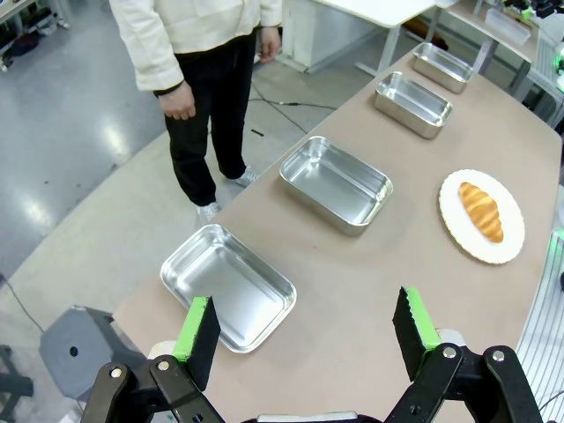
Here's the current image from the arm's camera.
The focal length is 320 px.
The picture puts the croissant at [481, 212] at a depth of 21.4 inches.
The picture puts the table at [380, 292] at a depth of 19.7 inches.
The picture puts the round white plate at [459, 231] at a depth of 21.7 inches.
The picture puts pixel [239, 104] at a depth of 44.9 inches.
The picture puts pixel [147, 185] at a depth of 66.3 inches.
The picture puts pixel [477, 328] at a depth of 18.4 inches.
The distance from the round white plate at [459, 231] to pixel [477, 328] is 7.4 inches.
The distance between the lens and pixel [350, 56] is 92.7 inches.
